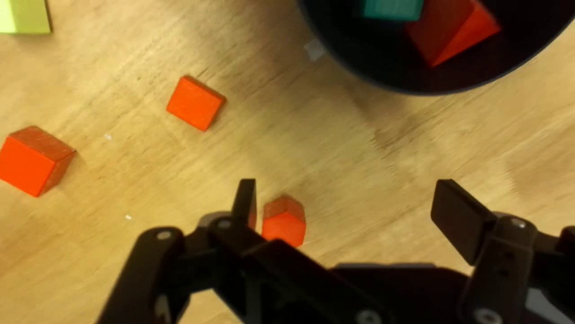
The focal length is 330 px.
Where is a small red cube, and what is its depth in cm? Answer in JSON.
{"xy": [195, 103], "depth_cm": 24.0}
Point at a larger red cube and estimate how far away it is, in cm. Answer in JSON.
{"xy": [29, 162], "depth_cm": 24.1}
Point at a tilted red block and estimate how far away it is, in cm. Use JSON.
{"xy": [447, 33], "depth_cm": 20.5}
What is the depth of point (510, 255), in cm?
9.1
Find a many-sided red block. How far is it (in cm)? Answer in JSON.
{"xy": [284, 229], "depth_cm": 26.3}
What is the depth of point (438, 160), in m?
0.279
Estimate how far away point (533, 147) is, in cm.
27.7
